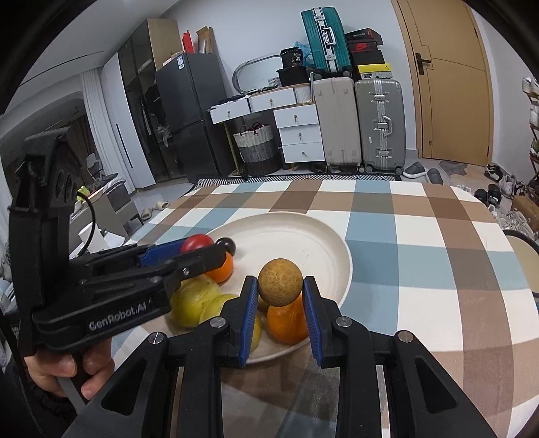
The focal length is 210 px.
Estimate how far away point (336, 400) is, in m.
0.10
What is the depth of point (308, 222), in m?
0.24
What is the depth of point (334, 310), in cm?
9.2
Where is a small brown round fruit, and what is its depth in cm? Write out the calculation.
Pixel: (279, 277)
Endpoints: (280, 258), (280, 306)
Size in pixels = 306 - 258 = 48 px
Real size ≈ 2.8 cm
Distance from the camera = focal length · real size / size in pixels = 210 · 2.8 / 48 = 12.2 cm
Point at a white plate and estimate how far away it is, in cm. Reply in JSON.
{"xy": [298, 238], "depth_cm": 24.8}
